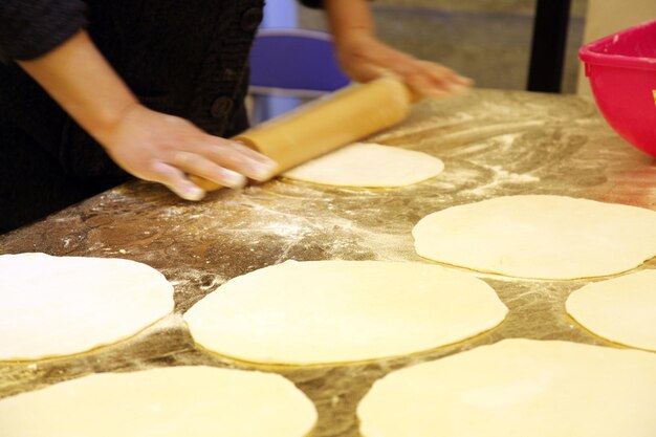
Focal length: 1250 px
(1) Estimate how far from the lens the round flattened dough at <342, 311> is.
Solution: 1.11 metres.
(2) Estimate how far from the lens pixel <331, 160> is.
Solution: 1.47 metres.
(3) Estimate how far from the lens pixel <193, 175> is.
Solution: 1.32 metres.
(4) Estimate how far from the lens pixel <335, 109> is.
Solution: 1.49 metres.
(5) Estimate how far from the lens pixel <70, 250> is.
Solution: 1.22 metres.
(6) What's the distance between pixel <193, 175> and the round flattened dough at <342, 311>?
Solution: 0.29 metres.
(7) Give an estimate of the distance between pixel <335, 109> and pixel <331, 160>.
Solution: 0.06 metres.
